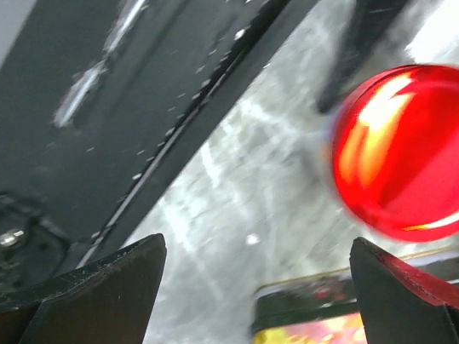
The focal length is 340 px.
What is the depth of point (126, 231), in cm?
25.7
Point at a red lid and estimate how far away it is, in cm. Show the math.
Location: (426, 142)
Endpoints: (391, 237), (450, 68)
Size in pixels = sqrt((450 - 391)^2 + (237 - 68)^2) = 179 px
True size: about 6.0 cm
Distance from the camera = focal length * true size / size in pixels = 340 * 6.0 / 179 = 11.4 cm
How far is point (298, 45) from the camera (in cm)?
22.1
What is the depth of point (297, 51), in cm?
22.2
